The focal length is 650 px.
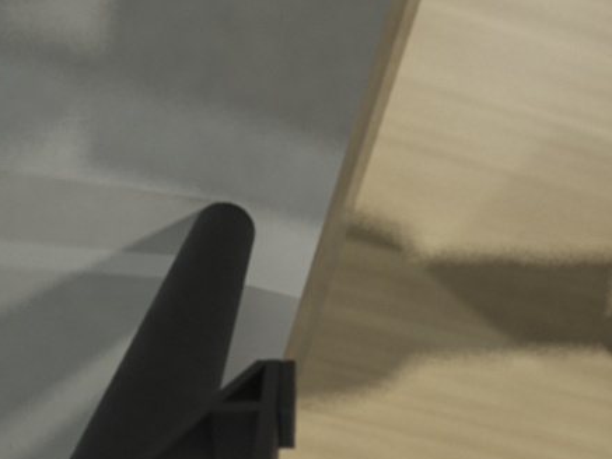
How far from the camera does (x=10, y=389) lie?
1035 millimetres

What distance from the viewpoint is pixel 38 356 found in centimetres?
101.5

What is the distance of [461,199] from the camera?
132 mm

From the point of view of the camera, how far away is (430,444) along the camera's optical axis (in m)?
0.15

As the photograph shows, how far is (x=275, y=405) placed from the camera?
0.09 meters

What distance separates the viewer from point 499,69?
0.406 feet

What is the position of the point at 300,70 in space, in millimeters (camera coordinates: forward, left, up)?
(875, 7, 212)

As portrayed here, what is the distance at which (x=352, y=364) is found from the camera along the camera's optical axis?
0.473ft

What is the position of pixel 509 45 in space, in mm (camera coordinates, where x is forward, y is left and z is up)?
(122, -38, 34)

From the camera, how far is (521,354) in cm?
14.3

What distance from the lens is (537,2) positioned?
12.0 cm
